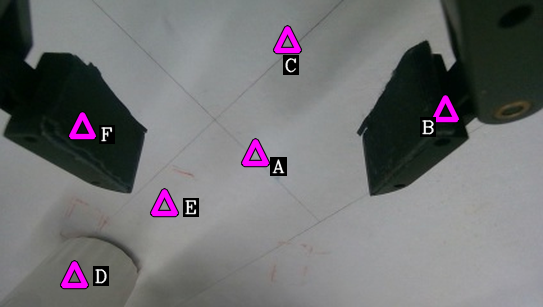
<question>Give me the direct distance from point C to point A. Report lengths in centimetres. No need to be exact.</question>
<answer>6 centimetres.</answer>
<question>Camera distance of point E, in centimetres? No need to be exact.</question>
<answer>18 centimetres.</answer>
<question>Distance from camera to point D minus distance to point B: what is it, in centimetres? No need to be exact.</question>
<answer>11 centimetres.</answer>
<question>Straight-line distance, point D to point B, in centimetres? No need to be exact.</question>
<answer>21 centimetres.</answer>
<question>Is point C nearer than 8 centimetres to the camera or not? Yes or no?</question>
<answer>No.</answer>
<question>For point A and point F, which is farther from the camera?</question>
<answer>Point A.</answer>
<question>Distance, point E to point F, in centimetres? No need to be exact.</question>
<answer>12 centimetres.</answer>
